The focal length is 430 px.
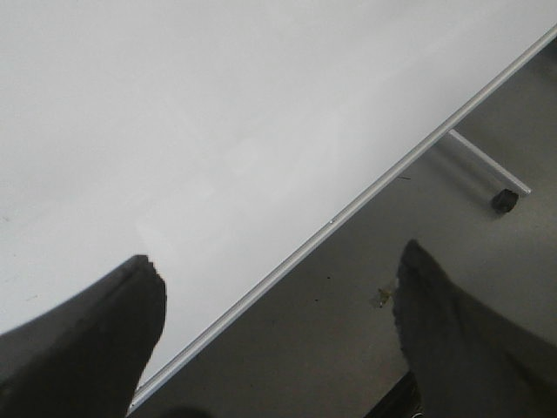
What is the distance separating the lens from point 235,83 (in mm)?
365

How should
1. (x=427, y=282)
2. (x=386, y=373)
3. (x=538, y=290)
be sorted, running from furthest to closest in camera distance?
(x=538, y=290)
(x=386, y=373)
(x=427, y=282)

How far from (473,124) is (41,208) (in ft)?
4.41

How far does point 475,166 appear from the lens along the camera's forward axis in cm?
129.1

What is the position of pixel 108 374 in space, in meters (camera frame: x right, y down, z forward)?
(-0.035, 0.038, 0.089)

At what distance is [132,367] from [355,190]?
16.73 inches

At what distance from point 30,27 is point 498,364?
0.31 metres

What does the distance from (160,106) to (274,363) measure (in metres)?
0.92

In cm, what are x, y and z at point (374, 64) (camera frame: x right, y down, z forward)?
(9.9, -13.1, 44.6)

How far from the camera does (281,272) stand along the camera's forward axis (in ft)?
1.58

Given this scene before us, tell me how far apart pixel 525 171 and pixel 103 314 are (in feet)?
4.75

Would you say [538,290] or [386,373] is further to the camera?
[538,290]

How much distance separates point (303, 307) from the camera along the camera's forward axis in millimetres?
1152

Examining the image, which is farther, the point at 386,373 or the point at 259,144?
the point at 386,373

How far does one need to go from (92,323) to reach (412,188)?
1283 mm

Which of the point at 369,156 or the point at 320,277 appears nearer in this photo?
the point at 369,156

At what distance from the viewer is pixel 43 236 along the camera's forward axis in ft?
1.05

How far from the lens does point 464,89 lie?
0.55 metres

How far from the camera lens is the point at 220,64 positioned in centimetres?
35.2

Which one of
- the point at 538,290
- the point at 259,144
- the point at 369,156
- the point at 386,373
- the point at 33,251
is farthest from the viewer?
the point at 538,290

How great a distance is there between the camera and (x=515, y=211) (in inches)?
49.08

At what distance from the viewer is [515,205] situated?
125.2 cm

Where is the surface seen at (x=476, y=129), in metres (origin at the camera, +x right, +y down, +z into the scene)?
(0.628, -0.192, 1.369)
